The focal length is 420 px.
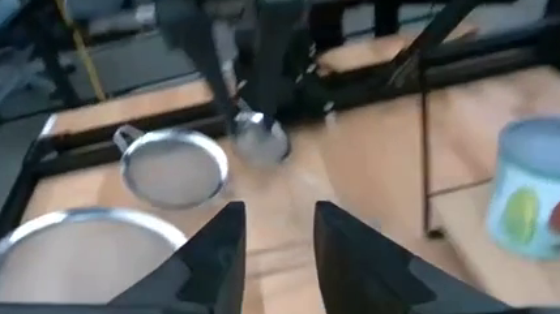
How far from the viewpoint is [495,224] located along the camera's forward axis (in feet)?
1.107

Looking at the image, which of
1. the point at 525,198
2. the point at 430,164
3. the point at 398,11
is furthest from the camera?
the point at 398,11

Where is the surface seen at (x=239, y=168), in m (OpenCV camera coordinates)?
(-0.051, 0.014, 0.519)

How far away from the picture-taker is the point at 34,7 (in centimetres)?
191.6

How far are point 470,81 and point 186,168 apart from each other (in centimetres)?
39.7

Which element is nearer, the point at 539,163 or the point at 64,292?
the point at 539,163

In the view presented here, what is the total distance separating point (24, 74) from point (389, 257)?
3438 mm

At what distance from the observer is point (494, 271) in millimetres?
325

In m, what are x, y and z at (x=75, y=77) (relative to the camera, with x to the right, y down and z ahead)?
(-1.354, -0.525, 2.648)

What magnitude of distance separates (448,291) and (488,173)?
43.6 cm

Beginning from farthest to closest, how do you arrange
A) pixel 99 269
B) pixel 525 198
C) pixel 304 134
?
1. pixel 304 134
2. pixel 99 269
3. pixel 525 198

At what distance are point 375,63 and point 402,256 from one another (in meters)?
0.594

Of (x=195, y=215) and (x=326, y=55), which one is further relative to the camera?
(x=326, y=55)

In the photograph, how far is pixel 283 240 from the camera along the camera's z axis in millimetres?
426

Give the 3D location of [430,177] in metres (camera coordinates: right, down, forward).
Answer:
(0.157, 0.022, 0.465)

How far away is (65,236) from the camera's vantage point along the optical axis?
38.3 cm

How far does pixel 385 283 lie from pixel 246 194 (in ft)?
1.376

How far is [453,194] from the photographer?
387 millimetres

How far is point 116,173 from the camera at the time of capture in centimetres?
54.9

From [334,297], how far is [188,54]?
7.20 inches

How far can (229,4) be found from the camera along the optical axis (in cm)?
24.2

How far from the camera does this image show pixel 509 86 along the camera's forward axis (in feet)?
1.868

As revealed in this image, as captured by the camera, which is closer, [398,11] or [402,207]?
[402,207]
